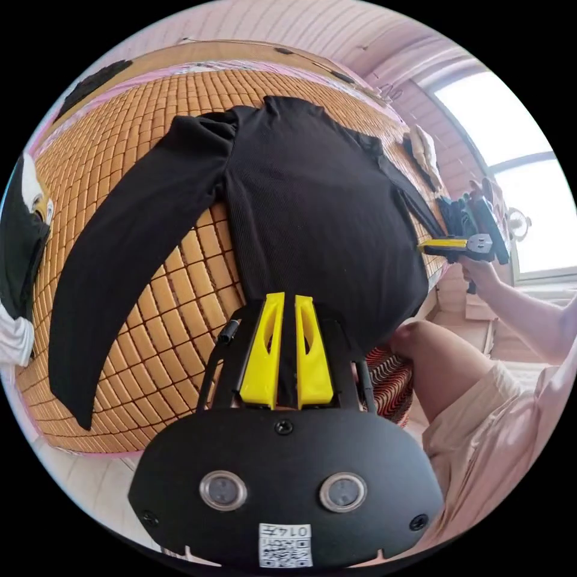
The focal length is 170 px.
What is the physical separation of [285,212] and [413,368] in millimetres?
546

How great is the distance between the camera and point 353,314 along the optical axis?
11.83 inches

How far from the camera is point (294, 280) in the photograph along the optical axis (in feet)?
0.845

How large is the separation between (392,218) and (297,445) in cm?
48.5

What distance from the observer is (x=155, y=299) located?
182 mm

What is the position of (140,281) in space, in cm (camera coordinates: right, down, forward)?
(-19.8, -1.6, 17.0)

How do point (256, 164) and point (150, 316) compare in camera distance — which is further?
point (256, 164)

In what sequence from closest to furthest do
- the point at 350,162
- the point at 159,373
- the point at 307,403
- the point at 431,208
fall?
the point at 307,403
the point at 159,373
the point at 350,162
the point at 431,208

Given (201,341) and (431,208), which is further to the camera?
(431,208)

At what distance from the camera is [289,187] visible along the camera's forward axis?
262mm

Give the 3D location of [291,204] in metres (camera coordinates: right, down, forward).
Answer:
(0.000, -0.151, 0.261)

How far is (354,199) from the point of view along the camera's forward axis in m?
0.320

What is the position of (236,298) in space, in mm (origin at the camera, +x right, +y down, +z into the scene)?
(-76, 6, 229)

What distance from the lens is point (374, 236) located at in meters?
0.335

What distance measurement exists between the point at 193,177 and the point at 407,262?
500mm

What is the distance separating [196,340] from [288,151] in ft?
1.222

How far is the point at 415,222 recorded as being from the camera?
0.451m

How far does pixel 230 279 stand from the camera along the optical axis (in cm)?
22.7

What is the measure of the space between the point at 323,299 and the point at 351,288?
6.6cm

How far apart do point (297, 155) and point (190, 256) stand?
28.4cm

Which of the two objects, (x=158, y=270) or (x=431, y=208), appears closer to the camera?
(x=158, y=270)

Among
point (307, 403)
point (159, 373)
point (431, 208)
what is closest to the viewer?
point (307, 403)

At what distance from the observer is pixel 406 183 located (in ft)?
1.470
